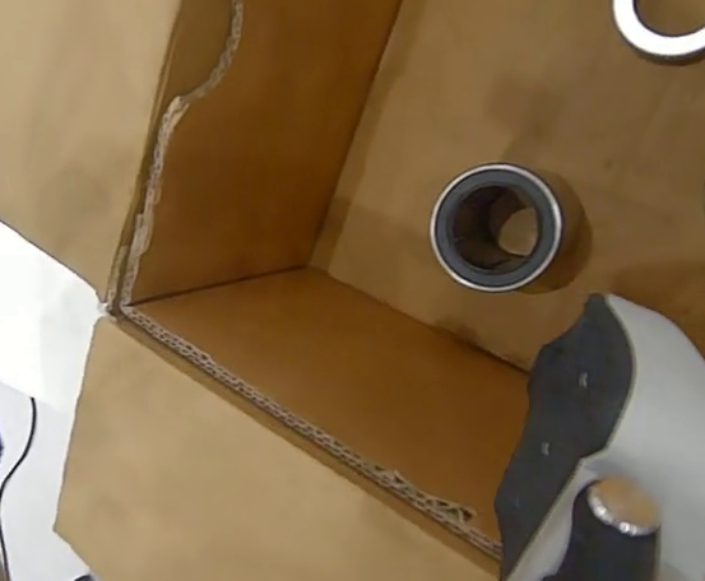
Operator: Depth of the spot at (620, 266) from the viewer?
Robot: 29.7 centimetres
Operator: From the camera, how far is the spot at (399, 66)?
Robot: 33.2 centimetres
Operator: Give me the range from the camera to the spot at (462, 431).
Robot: 24.4 centimetres
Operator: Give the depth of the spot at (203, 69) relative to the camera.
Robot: 22.7 centimetres
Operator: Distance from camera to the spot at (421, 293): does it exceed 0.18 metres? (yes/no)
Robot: Yes
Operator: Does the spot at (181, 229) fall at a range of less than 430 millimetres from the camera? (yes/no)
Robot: Yes
